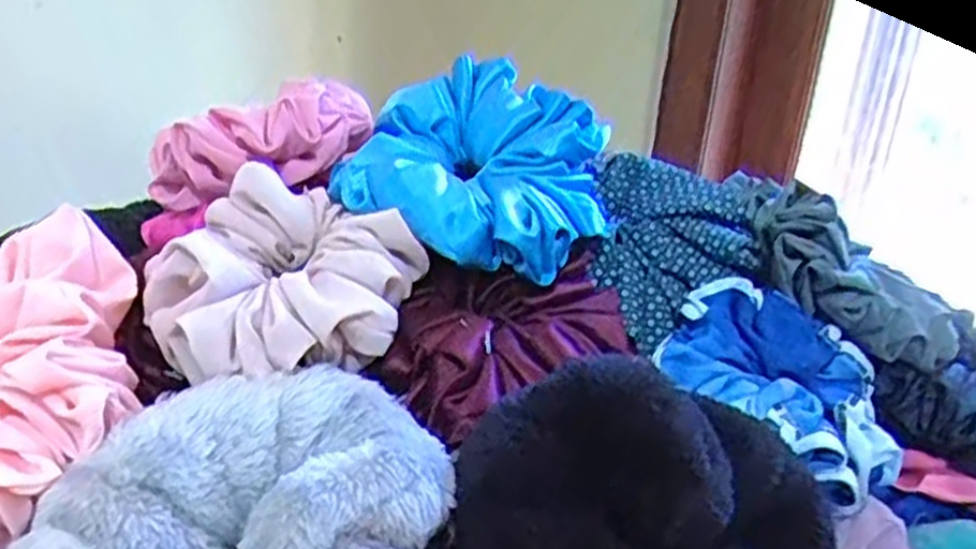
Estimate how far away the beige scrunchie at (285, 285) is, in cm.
31.6
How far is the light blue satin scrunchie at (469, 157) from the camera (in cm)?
38.3
